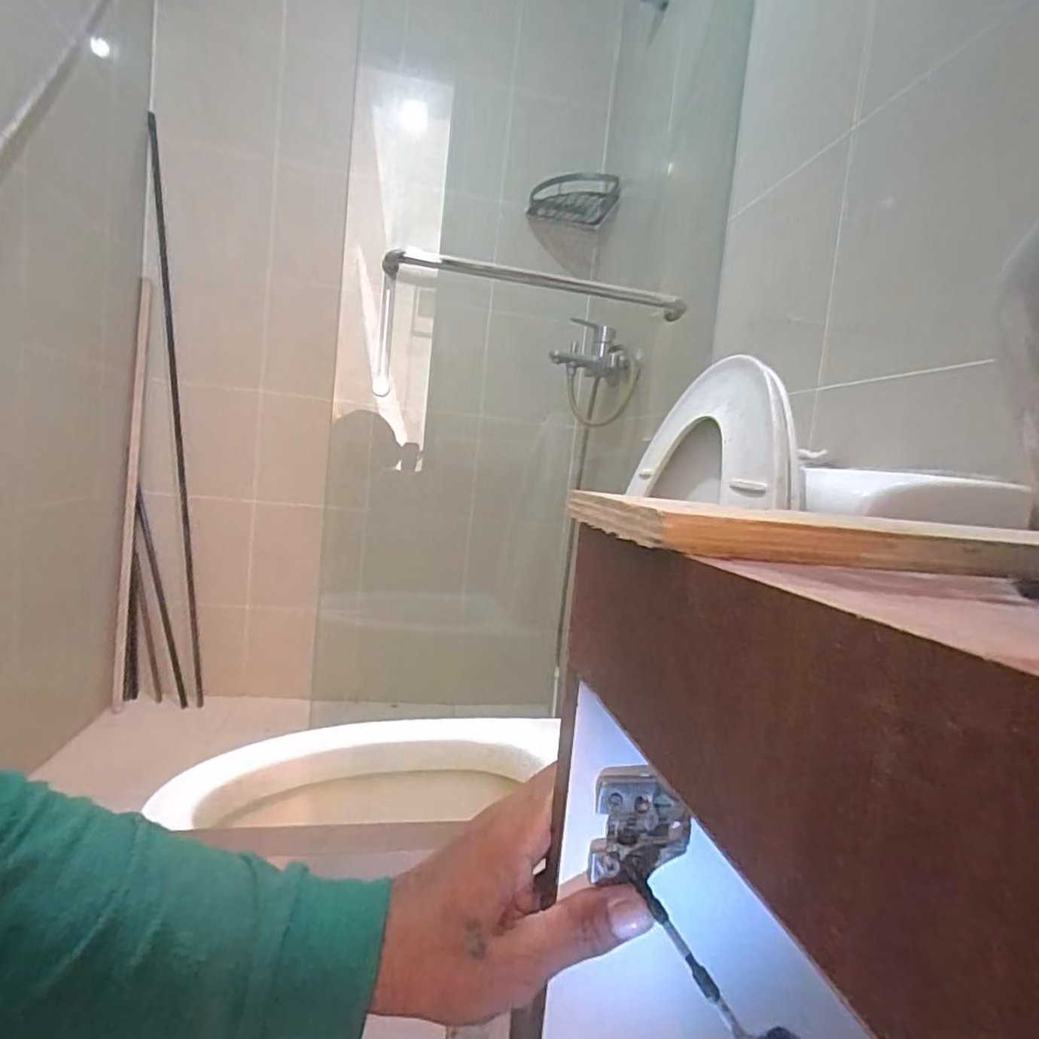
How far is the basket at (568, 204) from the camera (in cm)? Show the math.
Edges: (532, 189), (617, 205)
Physical size ≈ 23.3 cm
Apparent size = √((617 − 532)² + (205 − 189)²) = 86 px
Focal length ≈ 600 px
Distance = focal length × physical size / apparent size = 600 × 23.3 / 86 = 162.6 cm
